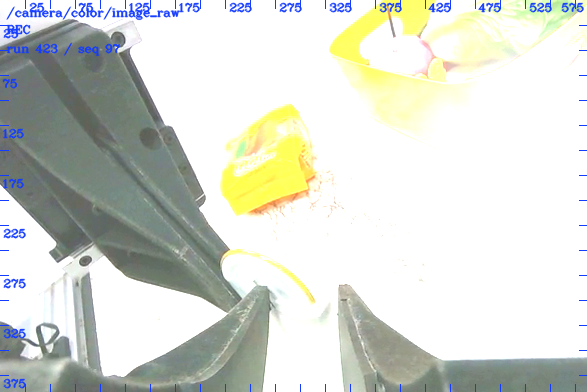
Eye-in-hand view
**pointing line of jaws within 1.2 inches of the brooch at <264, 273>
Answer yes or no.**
yes

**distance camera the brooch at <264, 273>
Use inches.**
6 inches

